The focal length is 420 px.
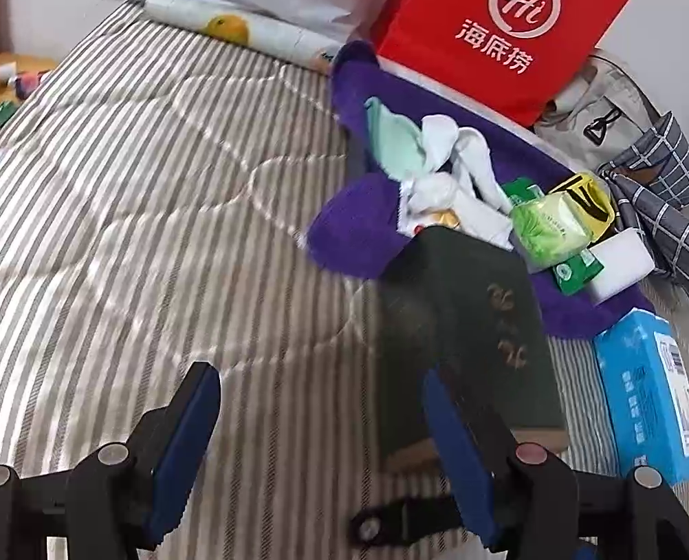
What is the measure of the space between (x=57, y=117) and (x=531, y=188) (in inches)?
16.33

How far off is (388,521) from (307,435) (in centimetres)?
6.2

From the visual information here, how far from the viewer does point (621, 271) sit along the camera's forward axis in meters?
0.345

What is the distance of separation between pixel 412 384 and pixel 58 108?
0.285 metres

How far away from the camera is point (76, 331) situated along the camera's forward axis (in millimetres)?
169

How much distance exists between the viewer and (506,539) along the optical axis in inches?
2.54

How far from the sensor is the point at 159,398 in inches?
6.76

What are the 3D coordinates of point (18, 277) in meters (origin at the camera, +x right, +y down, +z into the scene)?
(-0.162, 0.001, 0.165)

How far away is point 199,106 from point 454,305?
0.230 m

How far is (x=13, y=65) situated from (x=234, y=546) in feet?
2.063

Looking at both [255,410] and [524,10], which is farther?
[524,10]

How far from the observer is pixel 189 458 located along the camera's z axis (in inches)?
3.43

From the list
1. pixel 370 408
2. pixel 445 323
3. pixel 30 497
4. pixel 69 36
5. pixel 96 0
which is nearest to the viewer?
pixel 30 497

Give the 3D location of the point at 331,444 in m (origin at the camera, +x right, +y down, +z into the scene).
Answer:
(-0.006, 0.081, 0.198)

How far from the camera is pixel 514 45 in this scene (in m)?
0.394

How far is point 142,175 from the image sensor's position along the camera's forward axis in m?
0.230

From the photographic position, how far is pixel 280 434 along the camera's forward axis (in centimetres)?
18.9

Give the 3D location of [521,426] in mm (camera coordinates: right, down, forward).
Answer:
(80, 66, 170)

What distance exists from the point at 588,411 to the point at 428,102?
0.313 m

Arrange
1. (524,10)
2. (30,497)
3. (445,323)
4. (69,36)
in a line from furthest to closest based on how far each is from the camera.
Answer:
(69,36) → (524,10) → (445,323) → (30,497)

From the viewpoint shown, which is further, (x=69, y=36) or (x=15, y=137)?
(x=69, y=36)

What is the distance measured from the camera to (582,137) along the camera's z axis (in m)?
0.488

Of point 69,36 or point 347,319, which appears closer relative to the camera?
point 347,319
